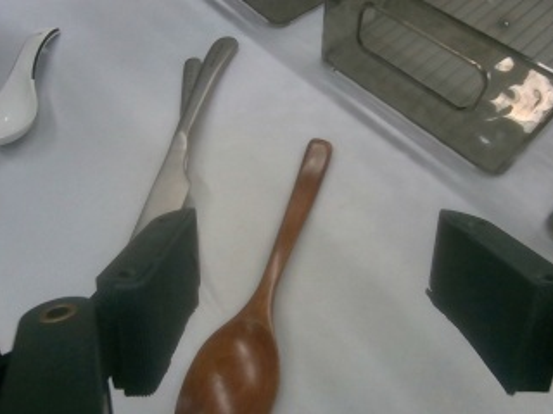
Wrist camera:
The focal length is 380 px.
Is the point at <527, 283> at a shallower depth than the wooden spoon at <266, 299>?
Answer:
Yep
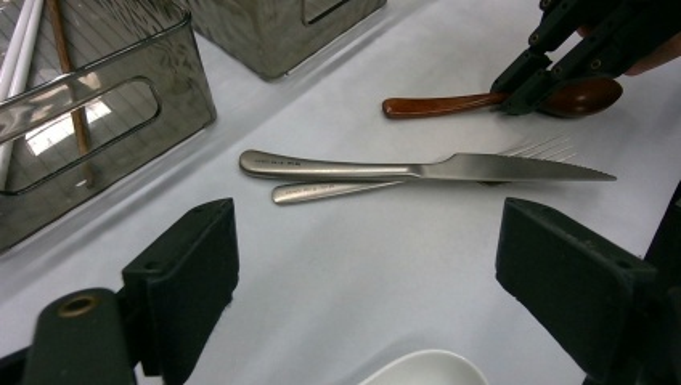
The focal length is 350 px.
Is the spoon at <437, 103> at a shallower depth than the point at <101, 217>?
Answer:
Nope
